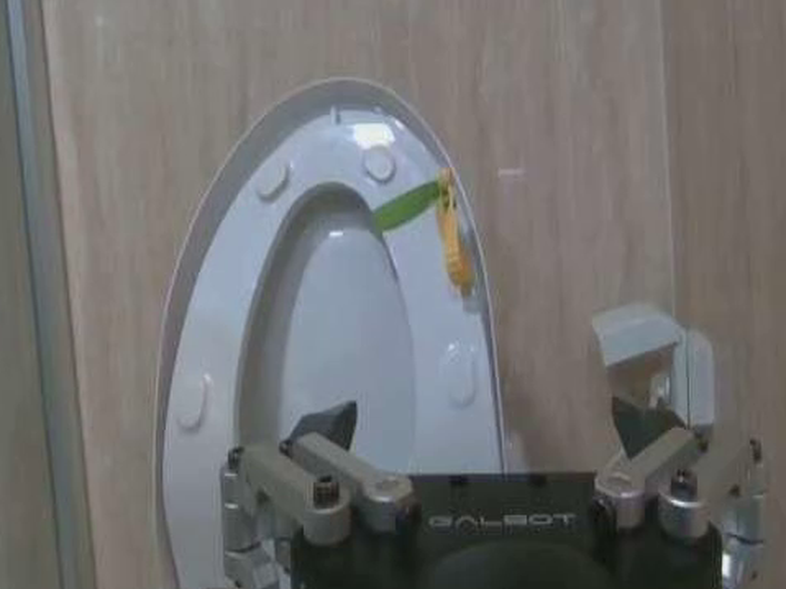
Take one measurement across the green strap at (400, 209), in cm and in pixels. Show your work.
Real size: about 7.6 cm
Edge pixels: (376, 222), (438, 191)
Apparent size = sqrt((438 - 376)^2 + (222 - 191)^2) = 69 px
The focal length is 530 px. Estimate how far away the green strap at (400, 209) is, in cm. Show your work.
Distance = focal length * real size / apparent size = 530 * 7.6 / 69 = 58.4 cm
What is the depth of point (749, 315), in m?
0.610
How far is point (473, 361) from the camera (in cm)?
54.2
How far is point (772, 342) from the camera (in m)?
0.561
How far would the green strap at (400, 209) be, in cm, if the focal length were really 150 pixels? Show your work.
Distance = focal length * real size / apparent size = 150 * 7.6 / 69 = 16.5 cm
